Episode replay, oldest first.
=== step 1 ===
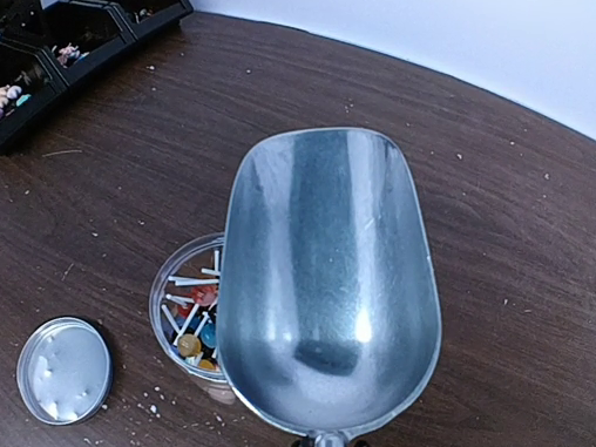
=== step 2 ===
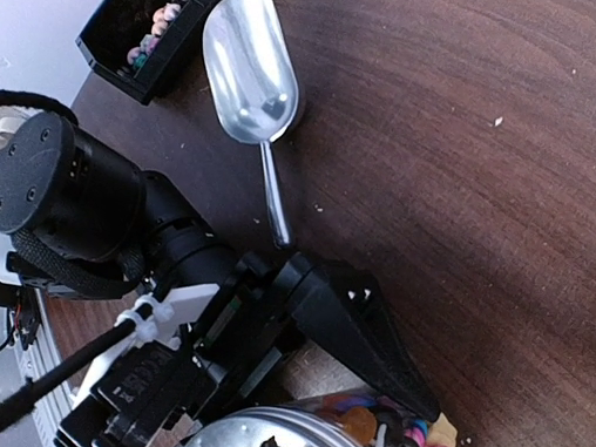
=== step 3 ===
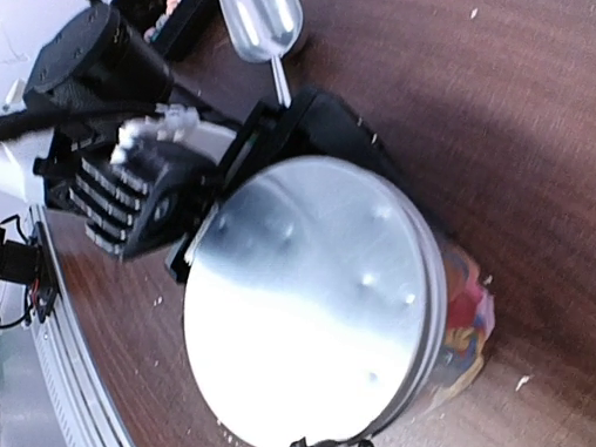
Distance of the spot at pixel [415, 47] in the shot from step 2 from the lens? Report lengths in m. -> 0.225 metres
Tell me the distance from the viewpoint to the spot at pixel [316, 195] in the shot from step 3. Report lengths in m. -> 0.109 metres
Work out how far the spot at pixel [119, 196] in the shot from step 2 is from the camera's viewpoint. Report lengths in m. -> 0.167 metres
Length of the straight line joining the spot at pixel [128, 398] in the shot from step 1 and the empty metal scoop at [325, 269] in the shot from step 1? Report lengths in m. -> 0.222 metres
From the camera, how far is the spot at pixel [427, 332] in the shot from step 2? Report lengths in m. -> 0.181 metres
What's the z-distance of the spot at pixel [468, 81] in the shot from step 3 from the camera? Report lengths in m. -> 0.196 metres
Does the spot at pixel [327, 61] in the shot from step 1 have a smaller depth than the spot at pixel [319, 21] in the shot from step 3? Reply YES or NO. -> NO
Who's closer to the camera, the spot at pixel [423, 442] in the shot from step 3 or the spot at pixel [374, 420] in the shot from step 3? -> The spot at pixel [374, 420] in the shot from step 3
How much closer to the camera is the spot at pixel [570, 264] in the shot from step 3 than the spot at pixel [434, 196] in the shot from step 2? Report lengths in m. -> 0.053 metres
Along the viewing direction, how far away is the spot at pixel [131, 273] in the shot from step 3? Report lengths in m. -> 0.348 metres
